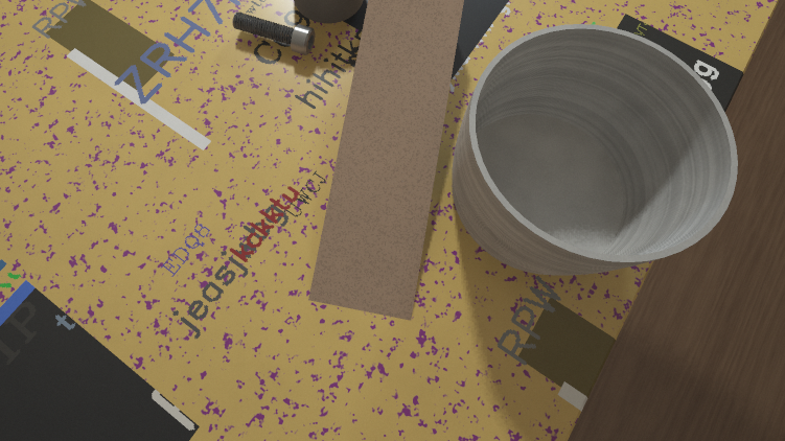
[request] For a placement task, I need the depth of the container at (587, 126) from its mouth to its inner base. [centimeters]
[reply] Around 7.5 centimetres.
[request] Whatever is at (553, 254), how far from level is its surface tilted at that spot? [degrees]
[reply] Around 89 deg.
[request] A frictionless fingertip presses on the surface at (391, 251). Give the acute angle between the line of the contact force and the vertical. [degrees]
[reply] Around 11 deg.
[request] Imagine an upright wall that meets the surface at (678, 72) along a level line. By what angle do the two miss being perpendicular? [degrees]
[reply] Around 88 deg.
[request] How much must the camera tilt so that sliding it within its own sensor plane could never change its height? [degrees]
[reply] Around 16 deg.
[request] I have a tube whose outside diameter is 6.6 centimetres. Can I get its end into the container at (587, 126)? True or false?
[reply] True.
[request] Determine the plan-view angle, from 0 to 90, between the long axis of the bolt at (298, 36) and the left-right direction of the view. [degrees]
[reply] Around 18 deg.
